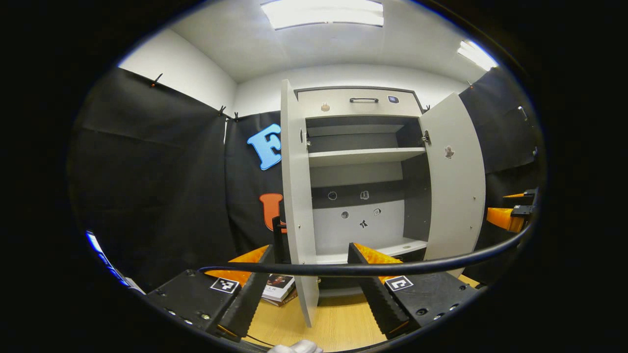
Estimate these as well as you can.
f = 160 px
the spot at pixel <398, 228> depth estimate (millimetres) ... 725
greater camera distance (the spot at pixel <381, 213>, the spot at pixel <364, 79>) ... spot at pixel <364, 79>
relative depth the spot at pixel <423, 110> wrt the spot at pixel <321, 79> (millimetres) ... -1031
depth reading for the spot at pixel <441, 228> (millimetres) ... 384
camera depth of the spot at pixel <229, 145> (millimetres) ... 1024
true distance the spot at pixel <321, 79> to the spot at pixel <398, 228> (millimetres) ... 1824
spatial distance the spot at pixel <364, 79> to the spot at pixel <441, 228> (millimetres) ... 1911
